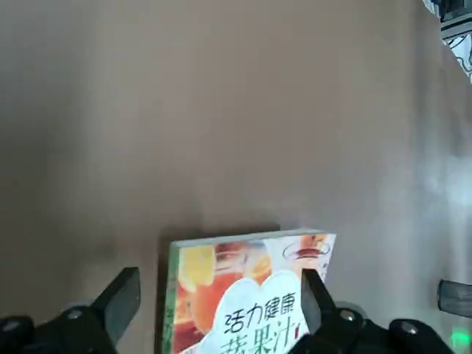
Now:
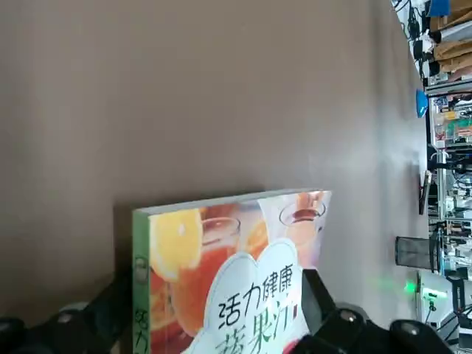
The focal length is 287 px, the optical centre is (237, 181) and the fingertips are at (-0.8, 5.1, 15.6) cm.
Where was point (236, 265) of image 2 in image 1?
[242, 287]
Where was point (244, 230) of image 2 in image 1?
[250, 261]
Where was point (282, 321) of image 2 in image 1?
[282, 339]
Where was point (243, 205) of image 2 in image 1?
[250, 243]
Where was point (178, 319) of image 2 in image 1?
[194, 320]
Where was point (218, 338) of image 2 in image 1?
[223, 340]
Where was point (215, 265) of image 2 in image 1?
[225, 285]
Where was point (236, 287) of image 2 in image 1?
[241, 304]
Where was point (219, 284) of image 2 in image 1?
[226, 299]
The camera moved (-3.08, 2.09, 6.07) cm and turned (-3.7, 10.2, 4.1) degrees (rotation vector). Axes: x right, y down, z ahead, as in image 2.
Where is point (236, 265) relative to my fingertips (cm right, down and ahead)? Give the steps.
Match in image 1: (242, 287)
Lens distortion: small
Corrected for the turn = (242, 287) rotated by (3.7, -10.2, -4.1) degrees = (198, 269)
Parallax in x = 198 - 236 = -38 px
Pixels from centre = 198 - 237 = -39 px
Depth = (focal length * move right - pixels from centre * move ahead) / parallax = (287 * (-3.08) - (-39) * 6.07) / (-38) = (-883.96 - (-236.73)) / (-38) = -647.23 / (-38) = 17.0 cm
Right of the camera = (x - centre x) * depth / focal length = (236 - 237) * 17.0 / 287 = -0.1 cm
Down from the camera = (y - centre y) * depth / focal length = (265 - 181) * 17.0 / 287 = 5.0 cm
Offset = (right, down, depth) - fingertips = (-0.1, 5.0, 17.0) - (-0.8, 5.1, 15.6) = (0.7, -0.1, 1.4) cm
Would the fingertips close on that exact spot? maybe
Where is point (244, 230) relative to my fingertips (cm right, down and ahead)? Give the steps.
Match in image 1: (250, 261)
Lens distortion: small
Corrected for the turn = (250, 261) rotated by (3.7, -10.2, -4.1) degrees = (204, 242)
Parallax in x = 204 - 244 = -40 px
Pixels from centre = 204 - 237 = -33 px
Depth = (focal length * move right - pixels from centre * move ahead) / parallax = (287 * (-3.08) - (-33) * 6.07) / (-40) = (-883.96 - (-200.31)) / (-40) = -683.65 / (-40) = 17.1 cm
Right of the camera = (x - centre x) * depth / focal length = (244 - 237) * 17.1 / 287 = 0.4 cm
Down from the camera = (y - centre y) * depth / focal length = (230 - 181) * 17.1 / 287 = 2.9 cm
Offset = (right, down, depth) - fingertips = (0.4, 2.9, 17.1) - (-0.8, 5.1, 15.6) = (1.2, -2.2, 1.5) cm
Would the fingertips close on that exact spot? no
